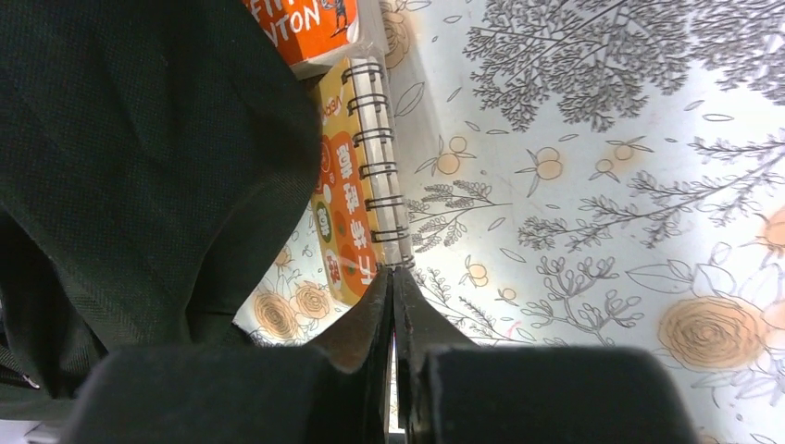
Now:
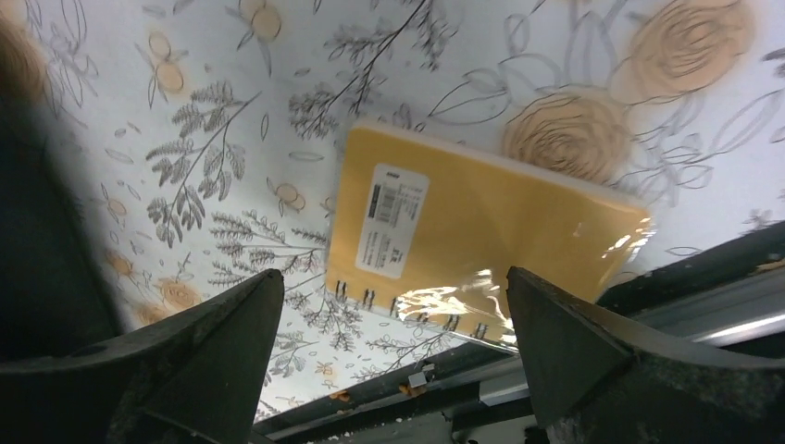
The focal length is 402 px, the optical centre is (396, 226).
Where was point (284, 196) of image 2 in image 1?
[473, 272]
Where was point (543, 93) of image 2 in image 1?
[717, 294]
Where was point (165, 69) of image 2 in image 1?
[448, 158]
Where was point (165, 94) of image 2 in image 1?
[434, 171]
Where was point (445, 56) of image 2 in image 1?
[662, 244]
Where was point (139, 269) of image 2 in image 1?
[294, 266]
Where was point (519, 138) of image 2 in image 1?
[682, 313]
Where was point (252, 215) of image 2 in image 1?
[433, 273]
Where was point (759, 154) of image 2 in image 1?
out of view
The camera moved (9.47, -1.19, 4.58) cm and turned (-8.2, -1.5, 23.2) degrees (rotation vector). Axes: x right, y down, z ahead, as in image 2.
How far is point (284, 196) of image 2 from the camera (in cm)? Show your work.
In image 1: (473, 272)
Lens distortion: small
With the camera's turn undone = (473, 272) rotated by (8.2, 1.5, -23.2) degrees = (484, 180)
Shift in x = 484 - 284 = 200 px
Pixels from centre = 484 - 396 = 88 px
Depth = (focal length · move right - pixels from centre · move ahead) / shift = (402 · 9.47 - 88 · 4.58) / 200 = (3806.94 - 403.04) / 200 = 3403.9 / 200 = 17.0 cm
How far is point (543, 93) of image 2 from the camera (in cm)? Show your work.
In image 1: (717, 294)
Lens distortion: small
With the camera's turn undone = (717, 294) rotated by (8.2, 1.5, -23.2) degrees = (727, 101)
Shift in x = 727 - 543 = 184 px
Pixels from centre = 727 - 396 = 331 px
Depth = (focal length · move right - pixels from centre · move ahead) / shift = (402 · 9.47 - 331 · 4.58) / 184 = (3806.94 - 1515.98) / 184 = 2290.96 / 184 = 12.5 cm
